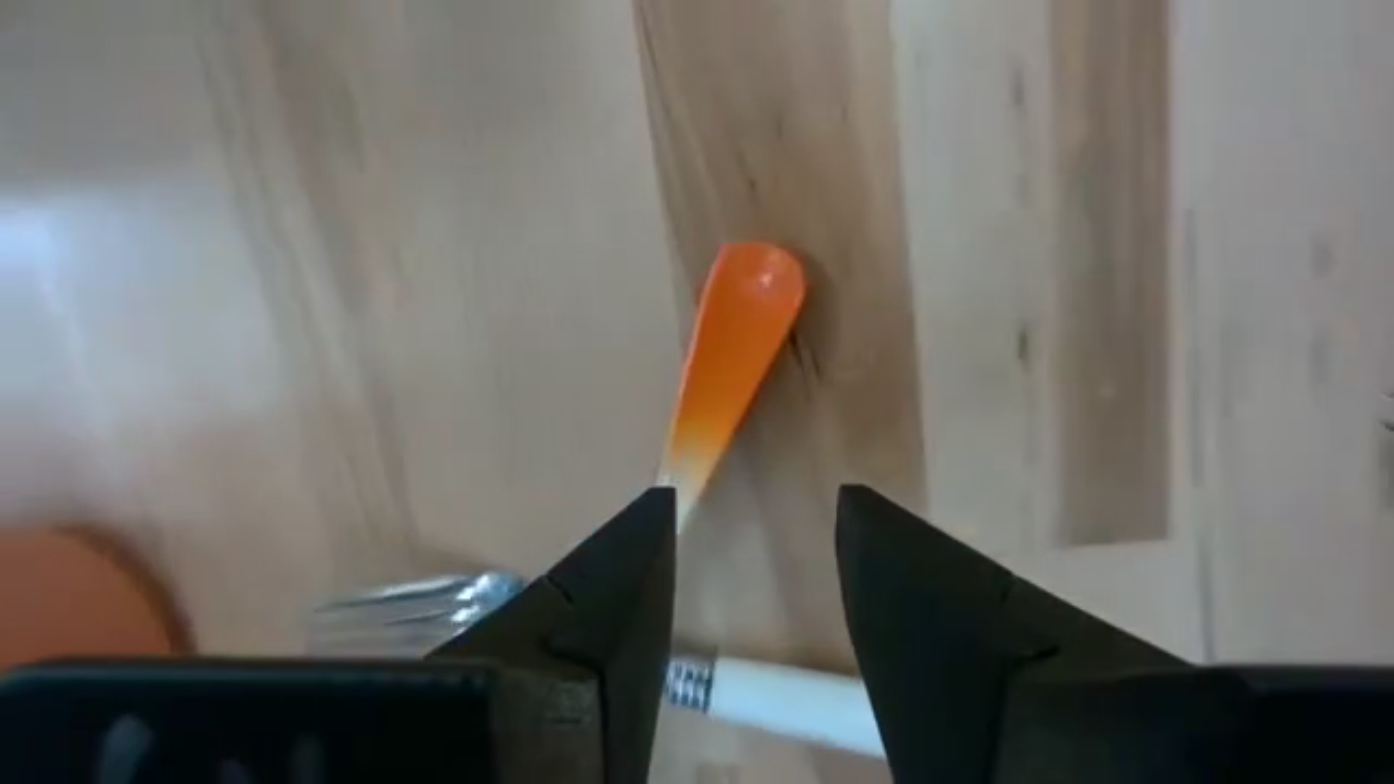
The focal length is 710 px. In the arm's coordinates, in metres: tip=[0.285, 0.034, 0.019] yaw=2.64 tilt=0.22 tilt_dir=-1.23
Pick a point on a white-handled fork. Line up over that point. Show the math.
White-handled fork: pixel (787, 697)
Where the gripper would land: (775, 480)
Offset right in the picture ≈ 0.004 m
Offset up in the picture ≈ -0.040 m
Picture right, in the arm's axes = (cos(yaw), sin(yaw)) = (cos(2.64), sin(2.64)) = (-0.877, 0.481)
Picture up, in the arm's axes = (-sin(yaw), cos(yaw)) = (-0.481, -0.877)
Move = offset right × picture right + offset up × picture up = 0.004 × (-0.877, 0.481) + (-0.040) × (-0.481, -0.877) = (0.016, 0.037) m
Target = tip + move = (0.285, 0.034) + (0.016, 0.037) = (0.301, 0.071) m
Distance to move = √(0.016² + 0.037²) = 0.040 m
Lined up before moving (within 0.02 m)? 0.040 ≥ 0.02, so no
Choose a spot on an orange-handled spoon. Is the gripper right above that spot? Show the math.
Orange-handled spoon: pixel (737, 327)
Where the gripper would land: (775, 480)
Offset right in the picture ≈ -0.006 m
Offset up in the picture ≈ 0.029 m
Picture right, in the arm's axes = (cos(yaw), sin(yaw)) = (cos(2.64), sin(2.64)) = (-0.877, 0.481)
Picture up, in the arm's axes = (-sin(yaw), cos(yaw)) = (-0.481, -0.877)
Move = offset right × picture right + offset up × picture up = -0.006 × (-0.877, 0.481) + 0.029 × (-0.481, -0.877) = (-0.009, -0.028) m
Target = tip + move = (0.285, 0.034) + (-0.009, -0.028) = (0.276, 0.006) m
Distance to move = √((-0.009)² + (-0.028)²) = 0.029 m
Lined up (within 0.02 m)? 0.029 ≥ 0.02, so no
